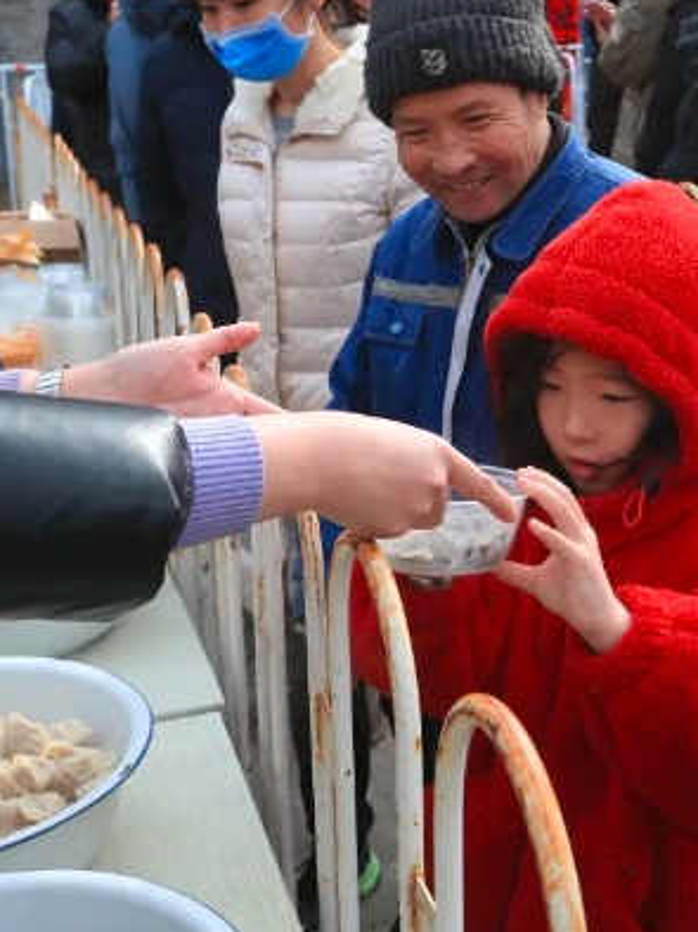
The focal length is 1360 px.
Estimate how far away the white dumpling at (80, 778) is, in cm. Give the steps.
Endpoints: (59, 792), (106, 751)
Real size ≈ 7.1 cm
Apparent size = √((106 − 59)² + (792 − 751)²) = 62 px
Distance from the camera = focal length × real size ÷ apparent size = 1360 × 7.1 ÷ 62 = 155.7 cm
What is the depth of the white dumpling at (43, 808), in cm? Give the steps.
Endpoints: (23, 821), (67, 800)
Real size ≈ 5.2 cm
Apparent size = √((67 − 23)² + (821 − 800)²) = 49 px
Distance from the camera = focal length × real size ÷ apparent size = 1360 × 5.2 ÷ 49 = 144.3 cm
